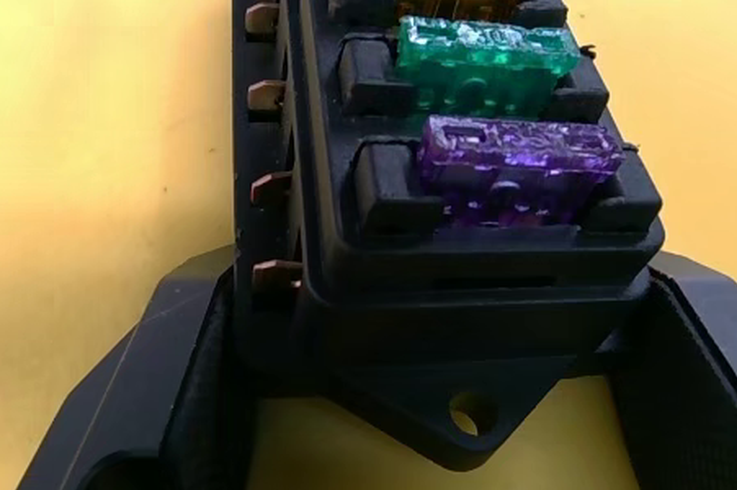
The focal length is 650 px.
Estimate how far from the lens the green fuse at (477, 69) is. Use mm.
Maybe 73 millimetres.

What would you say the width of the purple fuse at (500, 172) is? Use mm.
That'd be about 11 millimetres.

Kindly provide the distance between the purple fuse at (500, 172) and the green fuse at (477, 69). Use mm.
Estimated: 16 millimetres.

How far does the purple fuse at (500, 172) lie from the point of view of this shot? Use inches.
I'd say 2.5 inches.

